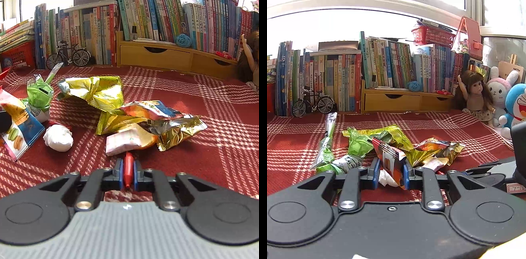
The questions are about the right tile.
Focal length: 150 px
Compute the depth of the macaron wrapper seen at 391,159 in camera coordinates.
5.5 in

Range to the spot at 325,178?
3.3 in

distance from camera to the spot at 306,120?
17.2 in

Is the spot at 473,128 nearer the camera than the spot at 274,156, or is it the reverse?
The spot at 274,156

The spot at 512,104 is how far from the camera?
17.8 in

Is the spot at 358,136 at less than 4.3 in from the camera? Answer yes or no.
No

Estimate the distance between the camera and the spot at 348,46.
19.7 in

